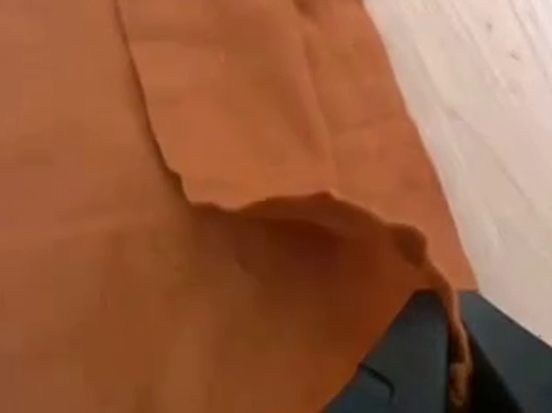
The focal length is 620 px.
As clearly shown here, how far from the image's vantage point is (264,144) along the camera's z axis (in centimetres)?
17.8

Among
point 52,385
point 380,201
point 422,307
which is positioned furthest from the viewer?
point 380,201

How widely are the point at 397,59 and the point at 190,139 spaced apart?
7.4cm

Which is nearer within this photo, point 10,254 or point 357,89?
point 10,254

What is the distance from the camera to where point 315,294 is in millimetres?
166

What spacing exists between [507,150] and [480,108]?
17 mm

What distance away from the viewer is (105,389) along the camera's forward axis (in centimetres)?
15.2

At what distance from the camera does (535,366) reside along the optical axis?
0.072 metres

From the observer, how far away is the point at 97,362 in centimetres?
15.4

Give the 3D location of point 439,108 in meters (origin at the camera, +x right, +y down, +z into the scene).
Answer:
(0.054, -0.032, 0.198)

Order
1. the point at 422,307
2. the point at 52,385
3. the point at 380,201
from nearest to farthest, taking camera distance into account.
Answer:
the point at 422,307 → the point at 52,385 → the point at 380,201

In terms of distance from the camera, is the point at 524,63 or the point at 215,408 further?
the point at 524,63

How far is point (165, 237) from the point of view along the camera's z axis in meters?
0.166

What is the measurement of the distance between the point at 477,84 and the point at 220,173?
95 mm

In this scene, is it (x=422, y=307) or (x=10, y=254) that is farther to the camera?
(x=10, y=254)

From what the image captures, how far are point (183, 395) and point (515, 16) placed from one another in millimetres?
172

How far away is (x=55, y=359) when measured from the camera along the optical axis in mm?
153

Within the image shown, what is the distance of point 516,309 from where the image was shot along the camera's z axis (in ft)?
0.601

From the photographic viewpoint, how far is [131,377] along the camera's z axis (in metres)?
0.153

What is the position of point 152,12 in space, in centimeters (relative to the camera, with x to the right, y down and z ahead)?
(-3.4, -5.5, 18.4)

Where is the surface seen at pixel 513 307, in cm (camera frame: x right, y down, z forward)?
(7.4, 3.2, 18.3)

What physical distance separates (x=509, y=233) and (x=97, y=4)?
0.140 meters

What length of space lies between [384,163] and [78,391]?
0.101 meters
